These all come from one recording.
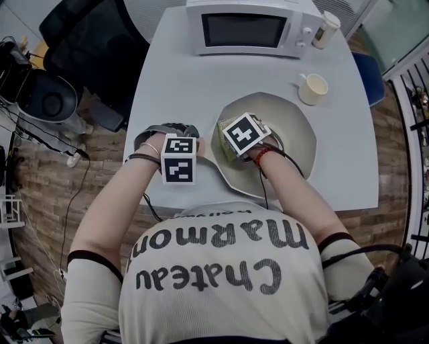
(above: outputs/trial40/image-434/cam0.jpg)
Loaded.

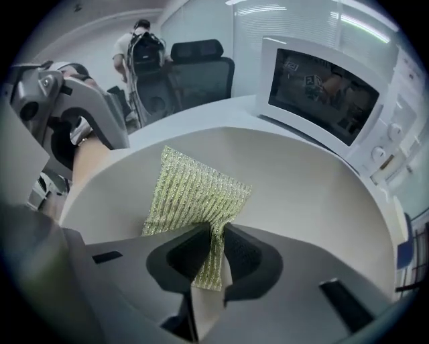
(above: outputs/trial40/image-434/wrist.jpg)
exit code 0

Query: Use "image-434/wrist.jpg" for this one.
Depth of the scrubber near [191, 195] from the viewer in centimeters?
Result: Estimated at 10.7 cm.
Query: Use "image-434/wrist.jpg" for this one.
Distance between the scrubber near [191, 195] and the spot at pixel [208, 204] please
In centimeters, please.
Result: Looks like 2.1 cm.
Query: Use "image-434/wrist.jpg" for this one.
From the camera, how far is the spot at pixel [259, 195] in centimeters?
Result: The depth is 14.3 cm.
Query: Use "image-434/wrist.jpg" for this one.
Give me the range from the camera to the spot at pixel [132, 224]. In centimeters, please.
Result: That's 11.8 cm.
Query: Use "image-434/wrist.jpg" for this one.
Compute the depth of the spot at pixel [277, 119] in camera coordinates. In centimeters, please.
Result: It's 26.8 cm away.
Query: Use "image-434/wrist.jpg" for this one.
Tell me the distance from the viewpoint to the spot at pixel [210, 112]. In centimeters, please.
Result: Estimated at 35.6 cm.
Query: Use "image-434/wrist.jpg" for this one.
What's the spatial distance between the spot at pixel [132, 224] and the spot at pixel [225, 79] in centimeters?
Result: Roughly 94.3 cm in a straight line.
